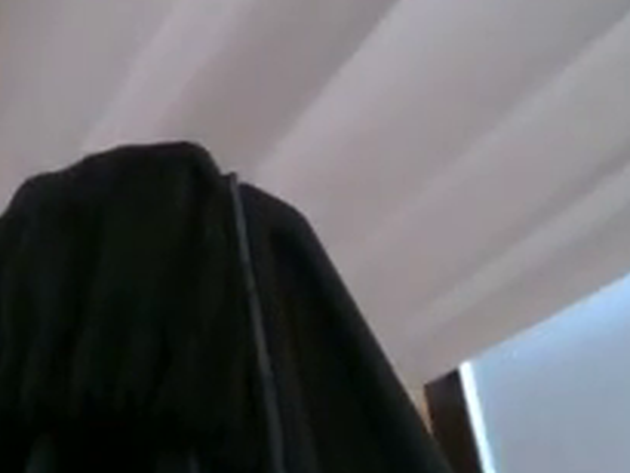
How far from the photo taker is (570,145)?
3.177 feet

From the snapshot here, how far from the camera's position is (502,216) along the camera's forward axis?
1.086m

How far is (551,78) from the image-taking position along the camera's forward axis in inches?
33.68

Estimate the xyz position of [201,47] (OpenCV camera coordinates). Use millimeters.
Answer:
(-85, -140, 738)

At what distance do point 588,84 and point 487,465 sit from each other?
2.647 feet

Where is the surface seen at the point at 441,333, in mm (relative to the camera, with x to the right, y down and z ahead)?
(164, 131, 1384)

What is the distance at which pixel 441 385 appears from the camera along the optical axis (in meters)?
1.595

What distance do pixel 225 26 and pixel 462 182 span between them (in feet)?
1.160

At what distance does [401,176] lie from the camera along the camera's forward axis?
0.968m

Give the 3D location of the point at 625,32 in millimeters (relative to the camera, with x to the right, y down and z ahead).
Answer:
(231, -155, 814)

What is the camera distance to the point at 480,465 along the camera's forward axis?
1537 mm

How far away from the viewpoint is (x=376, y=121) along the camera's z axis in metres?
0.869

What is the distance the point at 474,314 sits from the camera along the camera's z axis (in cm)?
134.3

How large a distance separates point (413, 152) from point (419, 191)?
0.079m

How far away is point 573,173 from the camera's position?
102.4 cm

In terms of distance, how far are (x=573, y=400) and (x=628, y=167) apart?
479 millimetres

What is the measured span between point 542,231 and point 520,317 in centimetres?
27.0
